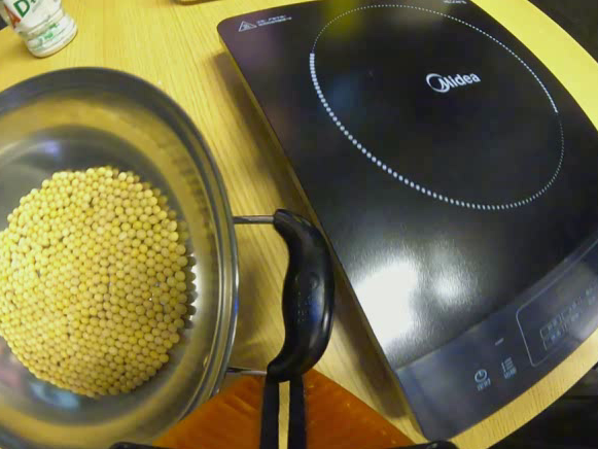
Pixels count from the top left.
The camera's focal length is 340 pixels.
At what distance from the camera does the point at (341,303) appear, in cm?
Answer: The camera is 18.9 cm from the point at (341,303).
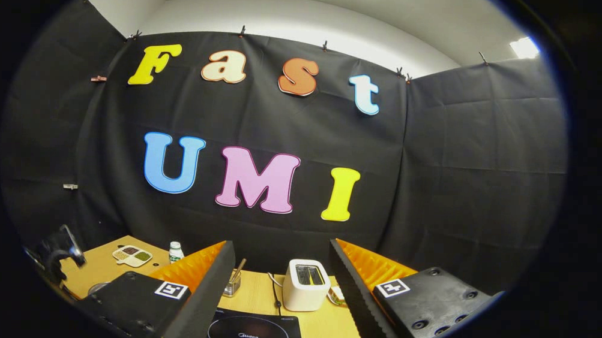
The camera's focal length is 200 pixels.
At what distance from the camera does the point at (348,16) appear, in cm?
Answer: The camera is 129.7 cm from the point at (348,16).
